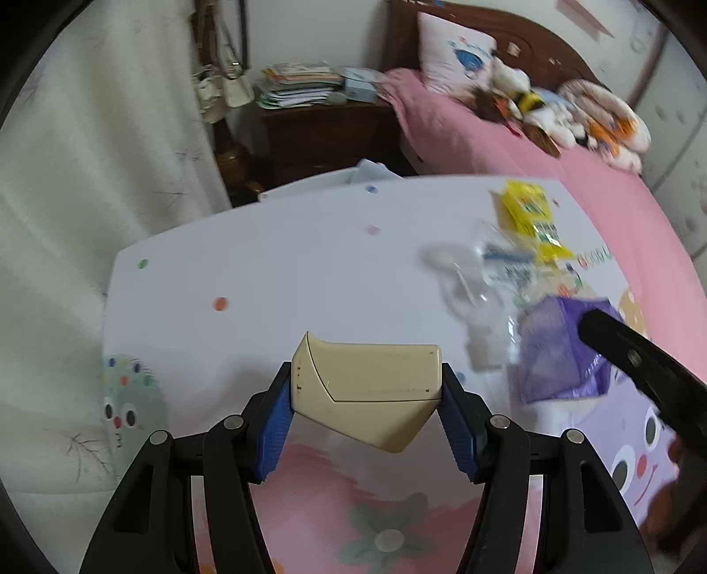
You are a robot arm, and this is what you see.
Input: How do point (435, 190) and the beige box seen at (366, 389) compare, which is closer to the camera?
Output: Between point (435, 190) and the beige box seen at (366, 389), the lens is nearest to the beige box seen at (366, 389).
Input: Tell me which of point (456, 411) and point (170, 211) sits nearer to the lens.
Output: Between point (456, 411) and point (170, 211), the lens is nearest to point (456, 411).
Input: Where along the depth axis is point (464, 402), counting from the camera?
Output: The distance from the camera to point (464, 402) is 8.7 centimetres.
